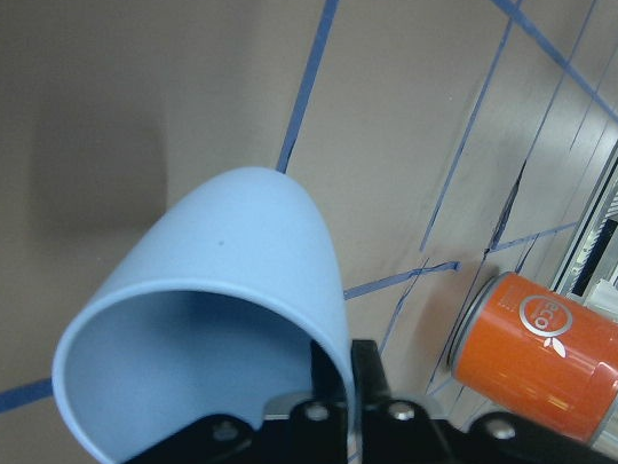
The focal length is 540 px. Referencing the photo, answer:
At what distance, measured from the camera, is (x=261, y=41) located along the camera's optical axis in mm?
230

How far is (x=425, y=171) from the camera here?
426 millimetres

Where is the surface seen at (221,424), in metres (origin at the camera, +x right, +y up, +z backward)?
(-0.017, -0.038, -0.105)

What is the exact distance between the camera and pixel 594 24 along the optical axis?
638mm

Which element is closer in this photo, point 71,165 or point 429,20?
point 71,165

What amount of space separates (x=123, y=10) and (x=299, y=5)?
89 mm

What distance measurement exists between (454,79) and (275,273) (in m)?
0.314

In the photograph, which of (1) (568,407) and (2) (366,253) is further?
(1) (568,407)

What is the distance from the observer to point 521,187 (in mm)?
690

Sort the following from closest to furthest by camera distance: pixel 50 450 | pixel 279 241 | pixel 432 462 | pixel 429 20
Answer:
pixel 432 462 < pixel 279 241 < pixel 50 450 < pixel 429 20

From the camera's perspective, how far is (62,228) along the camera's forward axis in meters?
0.193

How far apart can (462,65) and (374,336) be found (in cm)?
24.6

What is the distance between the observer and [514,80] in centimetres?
50.2

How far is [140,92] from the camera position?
0.194 meters

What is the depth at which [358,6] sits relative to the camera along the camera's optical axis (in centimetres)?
27.3

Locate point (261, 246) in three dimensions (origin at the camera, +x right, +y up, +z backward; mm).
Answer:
(-13, -4, -142)

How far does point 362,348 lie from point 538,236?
0.876 m

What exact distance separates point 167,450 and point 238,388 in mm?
86

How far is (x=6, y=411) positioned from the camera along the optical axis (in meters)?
0.206

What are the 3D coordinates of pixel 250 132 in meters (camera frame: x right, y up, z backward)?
(-0.027, 0.046, -0.248)

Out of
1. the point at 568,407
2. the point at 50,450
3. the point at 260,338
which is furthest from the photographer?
the point at 568,407

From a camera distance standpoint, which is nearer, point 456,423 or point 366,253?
point 366,253

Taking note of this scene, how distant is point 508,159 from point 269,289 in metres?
0.532
